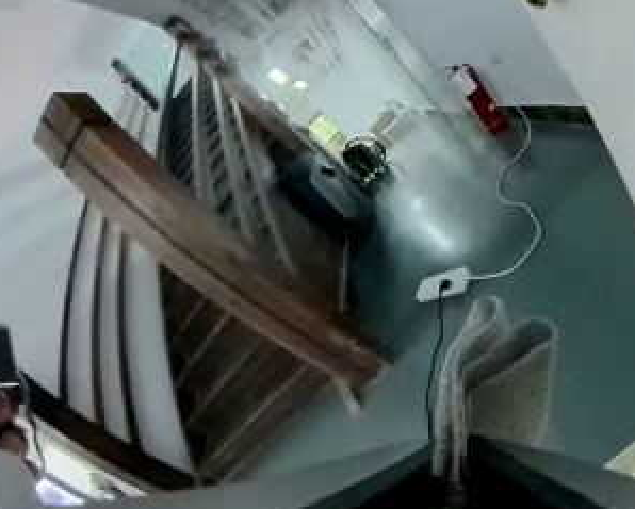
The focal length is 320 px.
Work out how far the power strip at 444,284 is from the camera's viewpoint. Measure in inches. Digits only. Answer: 40.8
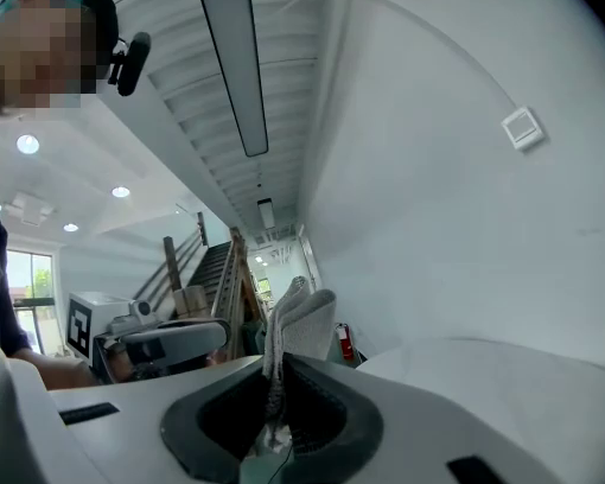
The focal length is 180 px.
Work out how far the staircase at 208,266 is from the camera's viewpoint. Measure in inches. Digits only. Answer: 144.0
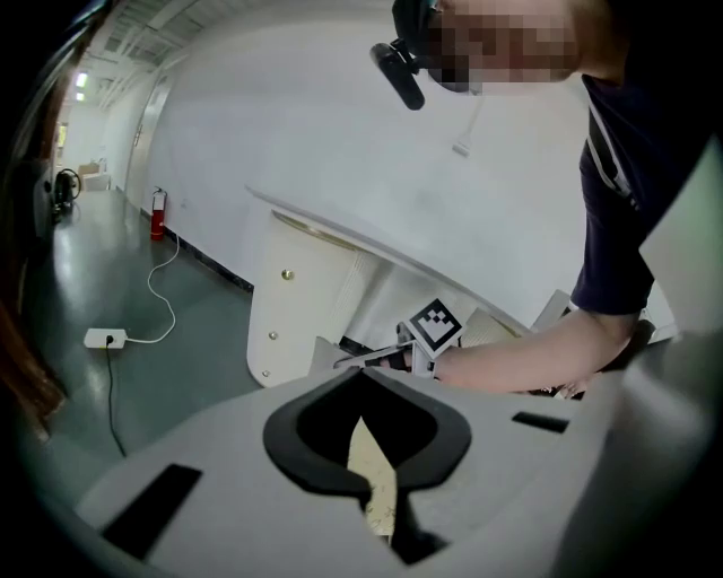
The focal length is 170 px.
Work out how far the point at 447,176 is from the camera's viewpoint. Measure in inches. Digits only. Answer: 26.9
